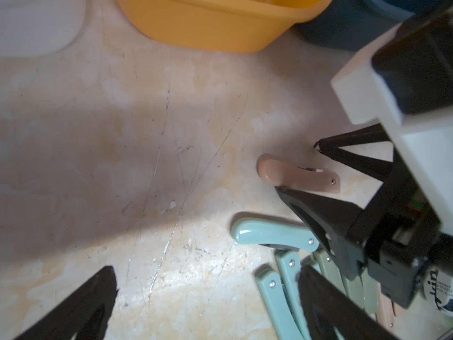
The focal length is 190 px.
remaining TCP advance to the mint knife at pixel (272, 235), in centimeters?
7.1

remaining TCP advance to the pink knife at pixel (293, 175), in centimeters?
10.3

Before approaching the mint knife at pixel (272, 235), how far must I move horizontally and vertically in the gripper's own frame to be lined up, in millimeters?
right 64 and down 46

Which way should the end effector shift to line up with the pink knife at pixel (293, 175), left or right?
right

